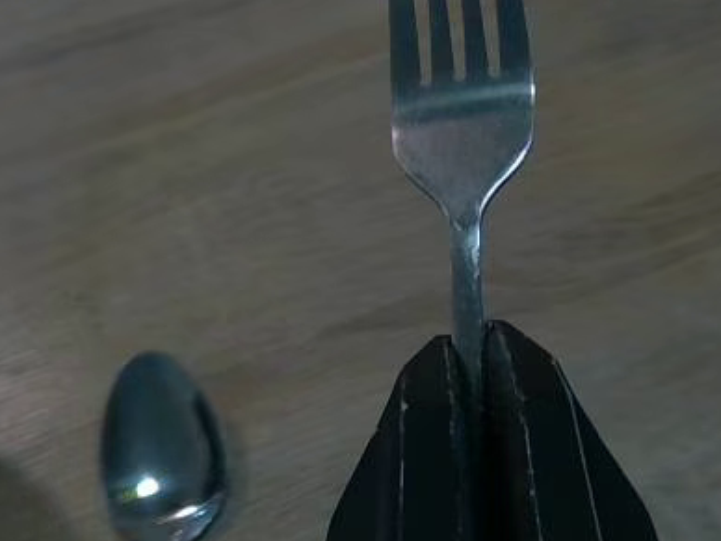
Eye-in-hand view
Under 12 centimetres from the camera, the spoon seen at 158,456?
No.
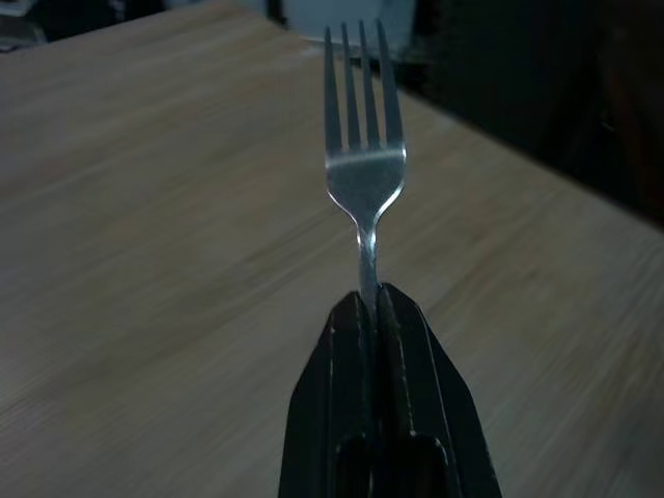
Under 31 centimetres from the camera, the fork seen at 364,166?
Yes.
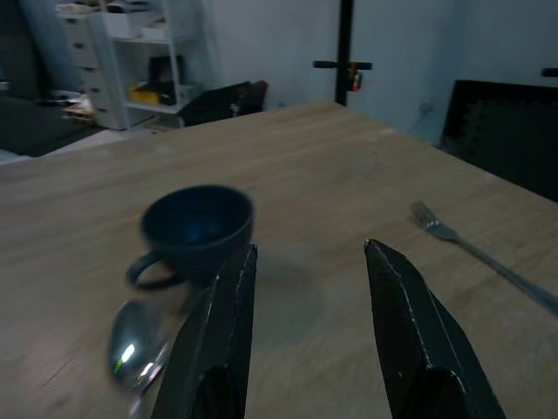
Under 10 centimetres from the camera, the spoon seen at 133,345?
No.
